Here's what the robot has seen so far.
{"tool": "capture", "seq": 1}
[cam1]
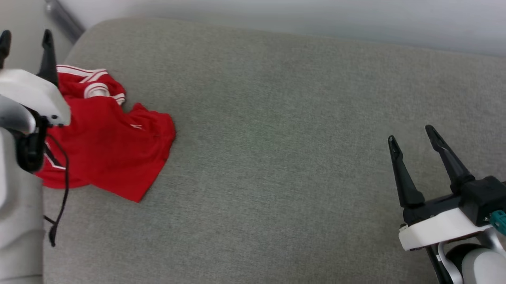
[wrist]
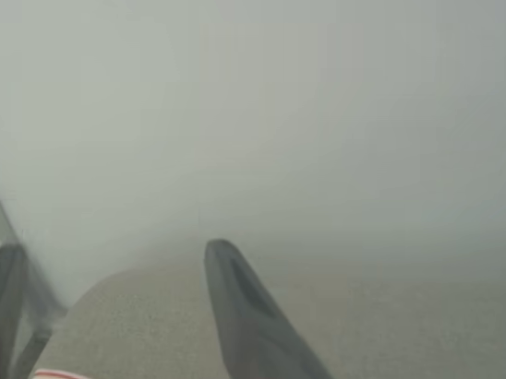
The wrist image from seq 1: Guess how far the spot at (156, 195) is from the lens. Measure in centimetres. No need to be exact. 58
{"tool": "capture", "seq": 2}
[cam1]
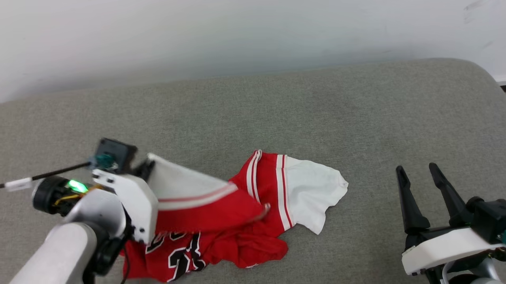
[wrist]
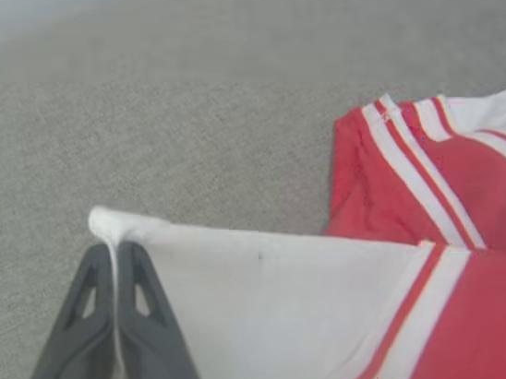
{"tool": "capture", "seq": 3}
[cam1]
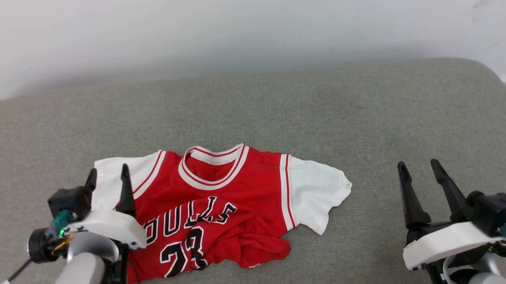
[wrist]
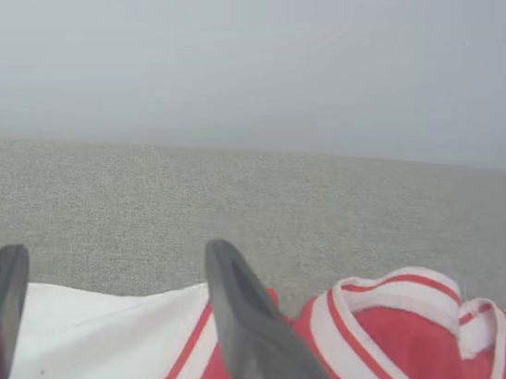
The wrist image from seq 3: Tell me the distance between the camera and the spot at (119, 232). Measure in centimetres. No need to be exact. 27
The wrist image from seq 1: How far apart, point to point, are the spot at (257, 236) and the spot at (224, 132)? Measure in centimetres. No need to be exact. 15
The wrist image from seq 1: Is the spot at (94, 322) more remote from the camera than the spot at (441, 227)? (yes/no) no
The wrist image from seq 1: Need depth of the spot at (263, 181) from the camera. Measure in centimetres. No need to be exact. 55
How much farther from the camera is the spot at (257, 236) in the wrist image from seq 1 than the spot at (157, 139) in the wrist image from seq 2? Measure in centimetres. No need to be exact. 31
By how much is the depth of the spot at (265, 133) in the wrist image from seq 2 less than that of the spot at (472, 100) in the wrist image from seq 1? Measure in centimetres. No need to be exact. 19
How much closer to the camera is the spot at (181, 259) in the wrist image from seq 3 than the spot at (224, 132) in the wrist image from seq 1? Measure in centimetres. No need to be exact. 26
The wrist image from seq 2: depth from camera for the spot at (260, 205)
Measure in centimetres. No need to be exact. 26
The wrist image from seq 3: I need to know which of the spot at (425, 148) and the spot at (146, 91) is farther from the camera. spot at (425, 148)
